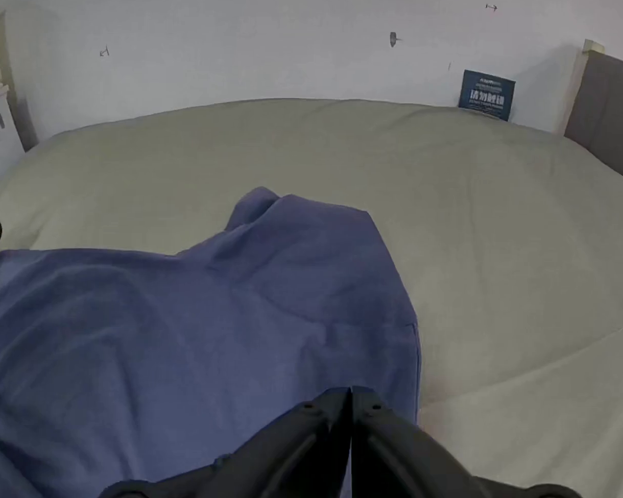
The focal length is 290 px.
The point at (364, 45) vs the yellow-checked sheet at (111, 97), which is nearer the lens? No yellow-checked sheet in this image
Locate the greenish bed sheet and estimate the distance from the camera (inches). (523, 250), 10.5 inches
